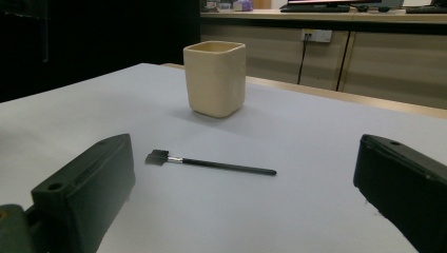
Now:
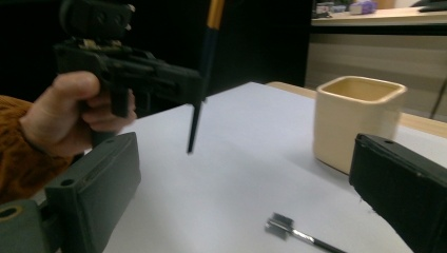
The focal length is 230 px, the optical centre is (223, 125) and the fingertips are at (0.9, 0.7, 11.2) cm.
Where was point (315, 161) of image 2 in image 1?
[192, 113]
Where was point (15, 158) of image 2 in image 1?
out of view
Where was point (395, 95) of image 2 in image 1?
[237, 48]
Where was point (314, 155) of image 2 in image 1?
[191, 108]
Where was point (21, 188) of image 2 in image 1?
out of view
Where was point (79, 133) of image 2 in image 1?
out of view
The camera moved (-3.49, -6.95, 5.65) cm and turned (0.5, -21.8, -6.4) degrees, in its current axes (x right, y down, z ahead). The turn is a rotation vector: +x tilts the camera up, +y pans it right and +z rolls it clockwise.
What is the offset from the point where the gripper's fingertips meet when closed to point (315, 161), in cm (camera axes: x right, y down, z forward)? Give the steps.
Match in image 1: (192, 113)
Lens distortion: small
Corrected for the turn = (192, 113) rotated by (-0.5, 21.8, 6.4) degrees = (282, 116)
Shift in y = 116 - 161 = -45 px
Pixels from centre = 116 - 125 = -9 px
Depth = (focal length * move down - pixels from centre * move ahead) / shift = (230 * (-6.95) - (-9) * 5.65) / (-45) = (-1598.5 - (-50.85)) / (-45) = -1547.65 / (-45) = 34.4 cm
Right of the camera ~ 14.0 cm
Down from the camera ~ 5.5 cm
Offset = (right, down, depth) - fingertips = (14.0, 5.5, 34.4) - (0.9, 0.7, 11.2) = (13.1, 4.8, 23.2) cm
Between the fingers? no
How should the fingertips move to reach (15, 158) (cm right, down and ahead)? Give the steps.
Match in image 1: out of view, so can't triangulate
Depth by eye ~ 21.3 cm
Right of the camera ~ -19.5 cm
Down from the camera ~ 3.1 cm
Offset = (right, down, depth) - fingertips = (-19.5, 3.1, 21.3) - (0.9, 0.7, 11.2) = (-20.4, 2.4, 10.1) cm
Between the fingers? no
